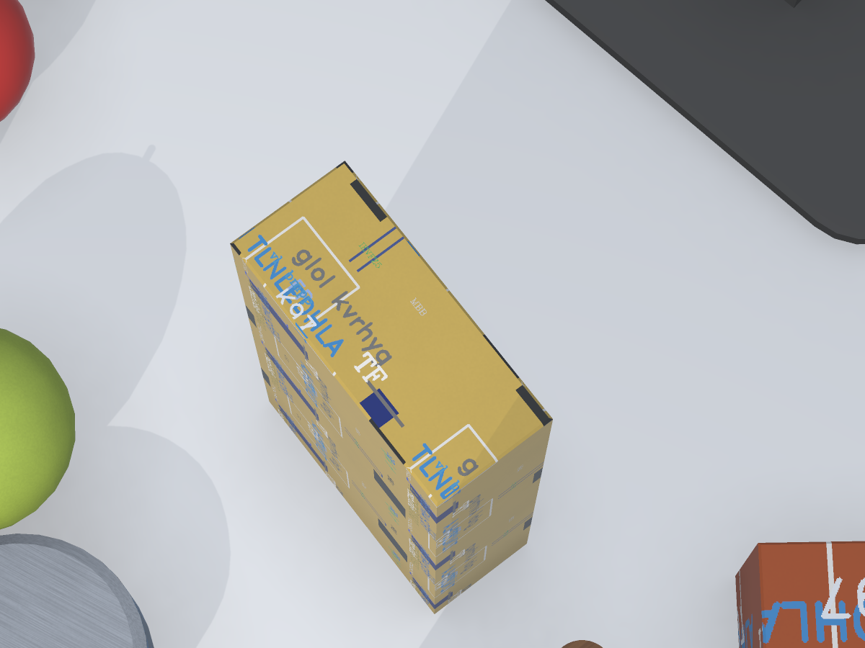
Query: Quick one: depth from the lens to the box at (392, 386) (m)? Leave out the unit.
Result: 0.682
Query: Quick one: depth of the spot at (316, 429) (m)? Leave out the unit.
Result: 0.801
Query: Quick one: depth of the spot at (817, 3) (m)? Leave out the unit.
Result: 0.898
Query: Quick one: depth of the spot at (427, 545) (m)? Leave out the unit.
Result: 0.746
